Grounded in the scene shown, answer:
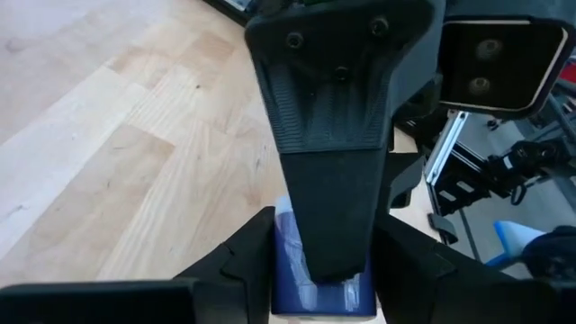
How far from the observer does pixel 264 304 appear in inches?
3.09

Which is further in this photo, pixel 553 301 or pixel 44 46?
pixel 44 46

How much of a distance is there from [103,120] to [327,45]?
0.756 ft

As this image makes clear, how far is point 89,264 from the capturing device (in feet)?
0.586

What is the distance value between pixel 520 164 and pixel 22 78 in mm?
782

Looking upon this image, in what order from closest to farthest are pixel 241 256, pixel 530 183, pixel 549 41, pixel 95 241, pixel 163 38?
pixel 241 256 < pixel 549 41 < pixel 95 241 < pixel 163 38 < pixel 530 183

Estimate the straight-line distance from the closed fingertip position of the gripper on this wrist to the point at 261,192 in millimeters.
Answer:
180

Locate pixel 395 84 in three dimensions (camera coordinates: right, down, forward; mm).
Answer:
(27, -21, 75)

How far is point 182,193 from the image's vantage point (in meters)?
0.239

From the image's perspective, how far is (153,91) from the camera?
28.4 cm

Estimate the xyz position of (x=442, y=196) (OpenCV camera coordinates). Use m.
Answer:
(0.347, 0.072, 0.662)

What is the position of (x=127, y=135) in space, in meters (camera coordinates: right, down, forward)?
(-0.137, -0.025, 0.243)

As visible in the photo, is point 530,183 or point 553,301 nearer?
point 553,301

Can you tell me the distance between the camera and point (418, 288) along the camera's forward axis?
0.065 m

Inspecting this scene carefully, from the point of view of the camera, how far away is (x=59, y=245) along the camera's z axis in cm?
17.6

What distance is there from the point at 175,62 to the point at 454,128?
0.454 metres

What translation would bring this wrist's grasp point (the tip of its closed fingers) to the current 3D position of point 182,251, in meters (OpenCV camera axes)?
(-0.089, 0.044, 0.104)

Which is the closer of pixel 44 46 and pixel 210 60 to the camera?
pixel 44 46

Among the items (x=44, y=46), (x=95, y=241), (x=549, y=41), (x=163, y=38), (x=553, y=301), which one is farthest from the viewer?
(x=163, y=38)

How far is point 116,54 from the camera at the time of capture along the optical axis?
286mm

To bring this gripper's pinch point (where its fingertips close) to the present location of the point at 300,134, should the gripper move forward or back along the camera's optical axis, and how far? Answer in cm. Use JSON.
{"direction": "back", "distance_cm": 3.7}

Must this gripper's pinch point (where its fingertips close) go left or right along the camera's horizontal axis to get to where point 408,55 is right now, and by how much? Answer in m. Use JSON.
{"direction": "right", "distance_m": 0.020}

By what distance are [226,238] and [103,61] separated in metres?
0.203

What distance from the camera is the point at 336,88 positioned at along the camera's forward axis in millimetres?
76

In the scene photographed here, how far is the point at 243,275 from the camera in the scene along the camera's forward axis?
0.060 metres

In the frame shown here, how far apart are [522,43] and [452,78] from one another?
0.028 metres
